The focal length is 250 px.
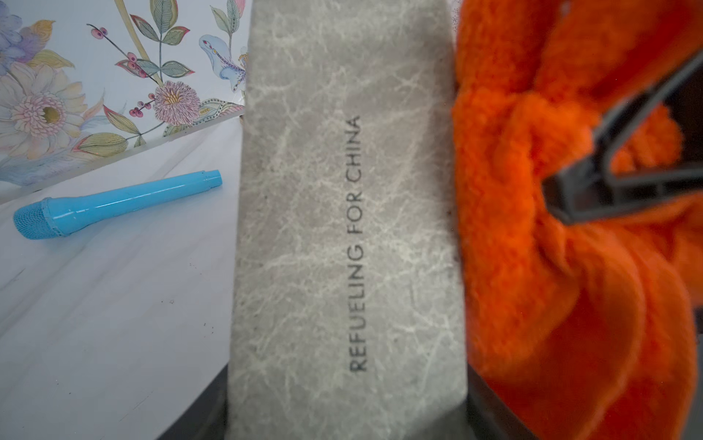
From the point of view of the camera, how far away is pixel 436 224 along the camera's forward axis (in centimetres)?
7.0

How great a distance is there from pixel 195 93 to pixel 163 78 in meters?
0.063

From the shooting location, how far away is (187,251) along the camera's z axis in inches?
13.81

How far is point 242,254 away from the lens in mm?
70

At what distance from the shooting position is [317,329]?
0.067 metres

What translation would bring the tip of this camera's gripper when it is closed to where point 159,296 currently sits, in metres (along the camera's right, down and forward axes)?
(-0.237, 0.046, 0.213)

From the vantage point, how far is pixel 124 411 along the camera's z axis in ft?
0.794

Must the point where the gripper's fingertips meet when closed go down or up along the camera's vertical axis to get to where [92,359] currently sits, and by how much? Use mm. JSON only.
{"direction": "down", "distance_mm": 93}

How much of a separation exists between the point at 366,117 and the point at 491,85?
34 mm

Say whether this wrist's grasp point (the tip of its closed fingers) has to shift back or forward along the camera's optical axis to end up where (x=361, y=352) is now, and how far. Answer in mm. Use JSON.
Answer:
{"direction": "back", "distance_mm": 29}

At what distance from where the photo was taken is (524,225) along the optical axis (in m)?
0.064

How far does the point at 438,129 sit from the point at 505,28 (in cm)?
2.8

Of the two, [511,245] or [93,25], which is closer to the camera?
[511,245]

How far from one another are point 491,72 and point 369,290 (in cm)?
6.3

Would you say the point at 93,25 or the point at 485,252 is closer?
the point at 485,252

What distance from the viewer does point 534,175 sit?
0.202 feet

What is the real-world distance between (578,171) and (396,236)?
0.048m

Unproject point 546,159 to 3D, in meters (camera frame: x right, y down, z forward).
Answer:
(0.050, -0.013, 0.061)

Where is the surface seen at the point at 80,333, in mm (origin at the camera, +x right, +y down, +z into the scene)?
(-296, 123, 272)

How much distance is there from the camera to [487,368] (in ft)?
0.273

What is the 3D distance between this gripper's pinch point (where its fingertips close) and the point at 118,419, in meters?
0.297

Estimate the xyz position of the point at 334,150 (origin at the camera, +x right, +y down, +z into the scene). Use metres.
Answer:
(-0.004, -0.018, 0.073)

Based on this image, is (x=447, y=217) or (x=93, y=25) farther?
(x=93, y=25)

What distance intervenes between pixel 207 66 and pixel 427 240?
61.8 cm

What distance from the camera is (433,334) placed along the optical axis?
67 mm
